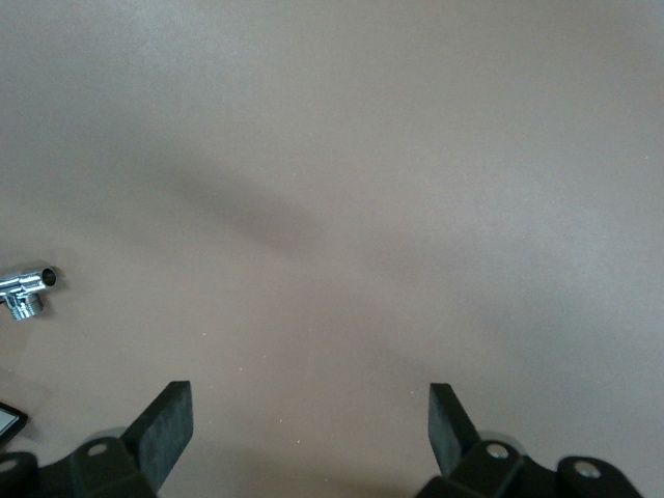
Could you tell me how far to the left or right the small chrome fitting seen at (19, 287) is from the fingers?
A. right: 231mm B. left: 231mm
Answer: B
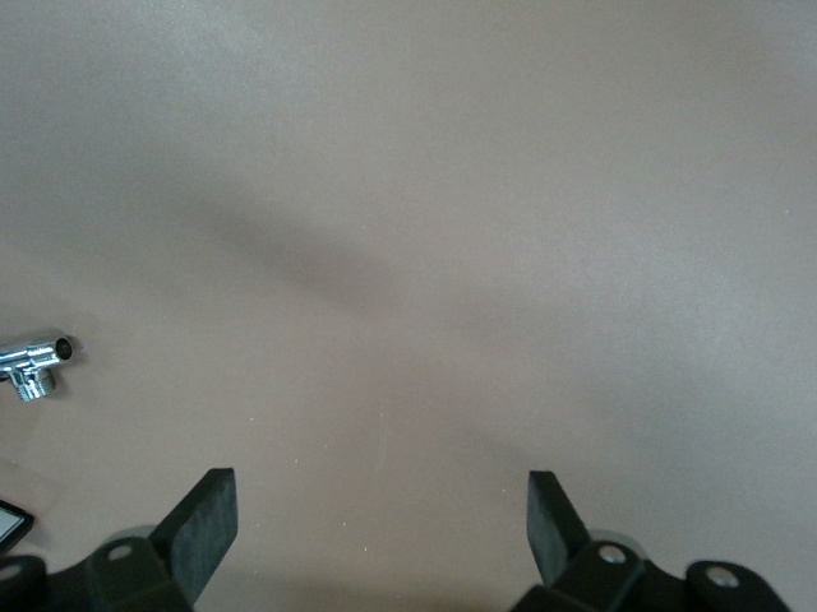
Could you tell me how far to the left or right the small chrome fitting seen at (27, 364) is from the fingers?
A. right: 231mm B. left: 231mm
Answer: B
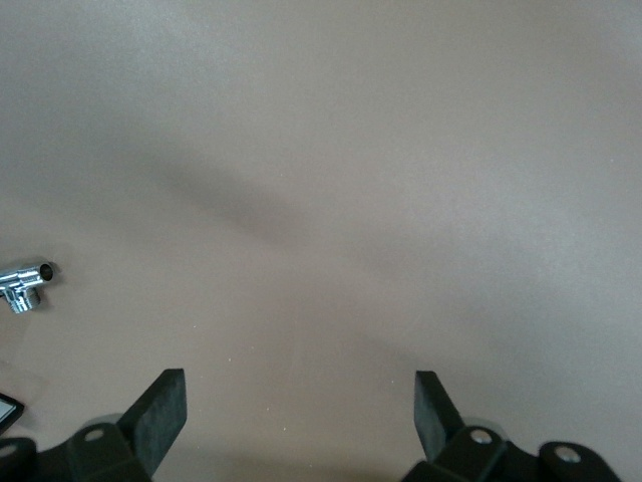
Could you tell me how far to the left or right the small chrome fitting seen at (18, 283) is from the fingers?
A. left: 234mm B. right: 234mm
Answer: A
